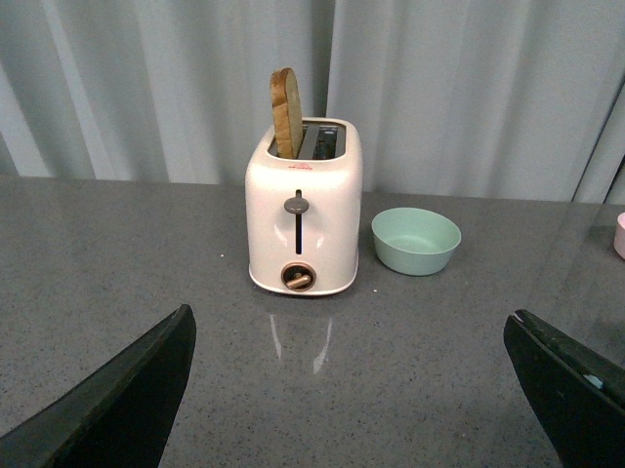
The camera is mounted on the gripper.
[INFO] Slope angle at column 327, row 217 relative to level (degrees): 89
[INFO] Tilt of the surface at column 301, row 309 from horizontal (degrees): 0
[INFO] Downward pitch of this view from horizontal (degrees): 31
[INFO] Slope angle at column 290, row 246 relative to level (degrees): 89
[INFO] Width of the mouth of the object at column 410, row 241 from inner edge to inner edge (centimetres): 12
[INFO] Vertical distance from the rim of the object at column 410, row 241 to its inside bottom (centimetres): 4
